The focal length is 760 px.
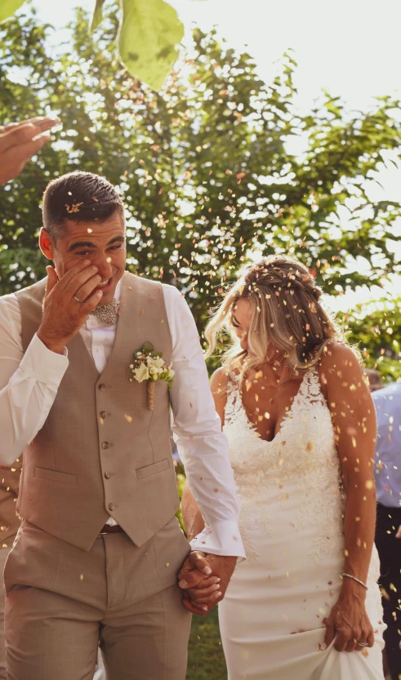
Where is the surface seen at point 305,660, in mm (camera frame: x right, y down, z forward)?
(422, 1292, 3070)

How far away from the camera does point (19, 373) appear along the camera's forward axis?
2.21 m

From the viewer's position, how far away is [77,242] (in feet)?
7.64

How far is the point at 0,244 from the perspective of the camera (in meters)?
6.18

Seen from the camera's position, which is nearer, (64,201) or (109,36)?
(64,201)

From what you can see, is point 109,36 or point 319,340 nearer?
point 319,340

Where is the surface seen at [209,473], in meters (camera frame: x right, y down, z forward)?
(0.03, 0.45, 2.55)

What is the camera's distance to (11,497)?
11.9 feet

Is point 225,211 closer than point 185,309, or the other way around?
point 185,309

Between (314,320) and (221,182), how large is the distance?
288cm

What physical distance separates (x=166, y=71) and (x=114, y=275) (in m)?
1.67

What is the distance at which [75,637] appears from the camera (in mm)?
2213

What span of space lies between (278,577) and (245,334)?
111cm

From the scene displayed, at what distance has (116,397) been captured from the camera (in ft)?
7.82

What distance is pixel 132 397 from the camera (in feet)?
7.91

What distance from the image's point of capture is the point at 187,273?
612 cm

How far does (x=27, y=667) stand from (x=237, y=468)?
1.45m

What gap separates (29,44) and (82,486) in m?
5.06

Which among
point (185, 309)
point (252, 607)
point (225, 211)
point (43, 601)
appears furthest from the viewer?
point (225, 211)

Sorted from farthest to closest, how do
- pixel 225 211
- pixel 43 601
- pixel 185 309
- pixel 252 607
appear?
pixel 225 211
pixel 252 607
pixel 185 309
pixel 43 601

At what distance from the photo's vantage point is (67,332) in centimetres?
216

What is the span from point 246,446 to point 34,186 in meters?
3.71

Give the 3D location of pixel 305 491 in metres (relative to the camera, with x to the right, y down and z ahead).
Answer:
(0.45, 0.65, 3.23)
